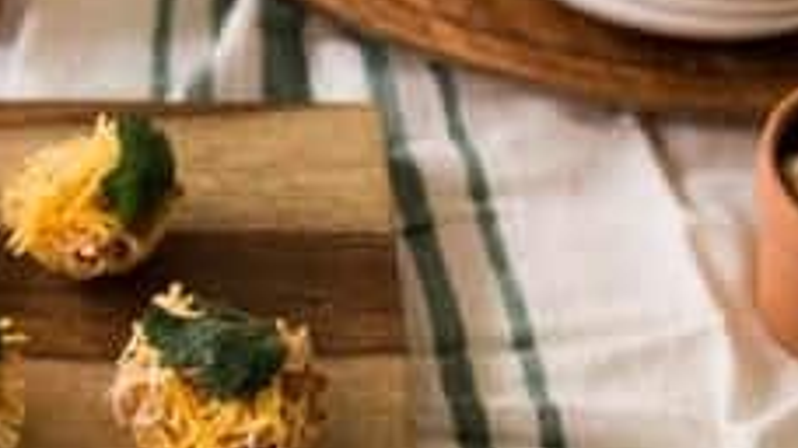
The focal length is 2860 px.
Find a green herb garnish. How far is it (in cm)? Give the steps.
Pixel: (215, 348)
Endpoints: (138, 323), (281, 369)
Apparent span = sqrt((281 - 138)^2 + (369 - 323)^2) = 150 px
Physical span: about 3.4 cm
Depth = focal length * physical span / apparent span = 2860 * 3.4 / 150 = 64.8 cm
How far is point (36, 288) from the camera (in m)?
0.690
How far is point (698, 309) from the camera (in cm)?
70.4
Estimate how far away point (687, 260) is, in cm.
71.4
